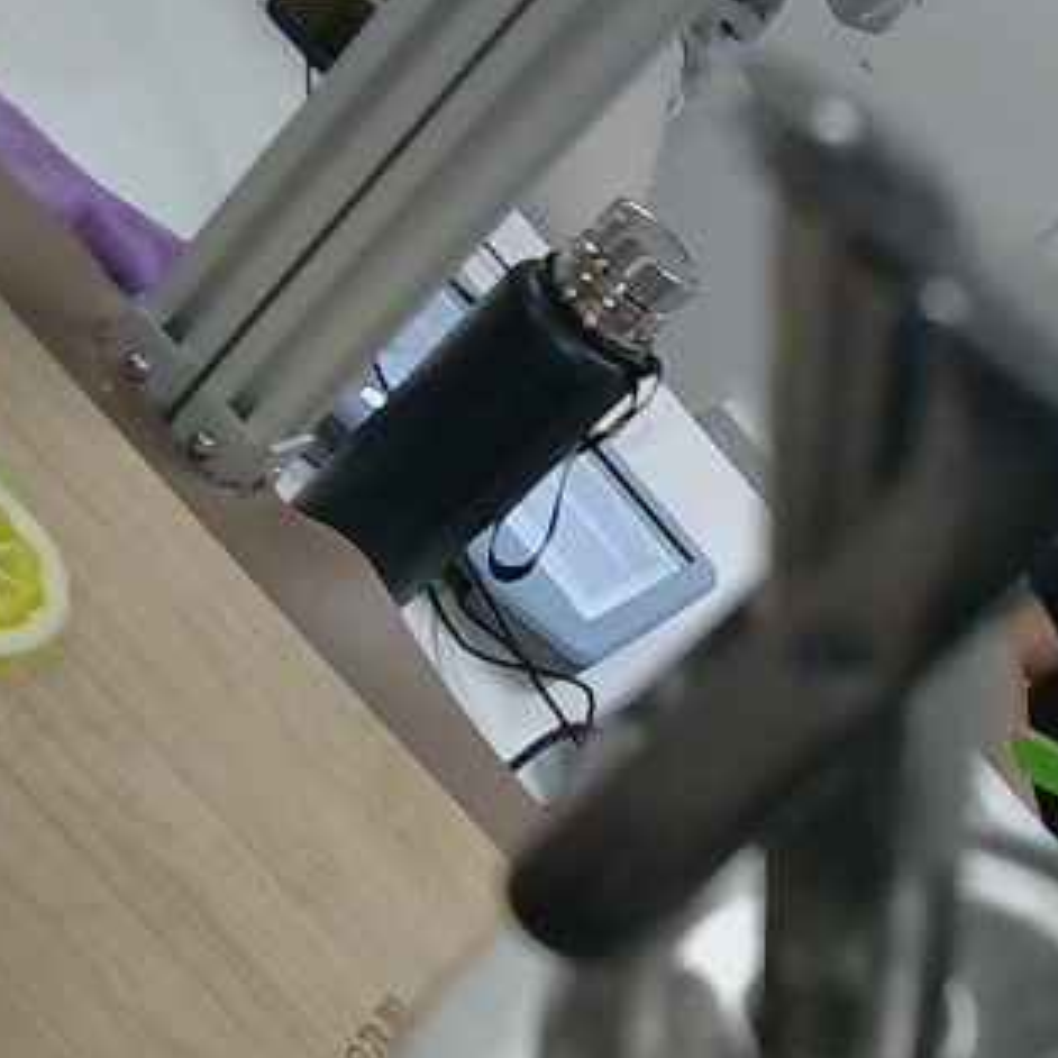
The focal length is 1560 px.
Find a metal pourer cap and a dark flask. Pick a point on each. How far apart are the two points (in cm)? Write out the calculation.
Metal pourer cap: pixel (625, 271), depth ≈ 61.8 cm
Dark flask: pixel (547, 352), depth ≈ 62.1 cm
Difference across the image ≈ 4.4 cm
Depth difference = 62.1 - 61.8 = 0.3 cm
Distance = √(difference across the image² + depth difference²) = √(4.4² + 0.3²) = 4.4 cm
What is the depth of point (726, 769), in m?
0.132
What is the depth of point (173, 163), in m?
0.854
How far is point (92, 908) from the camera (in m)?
0.369
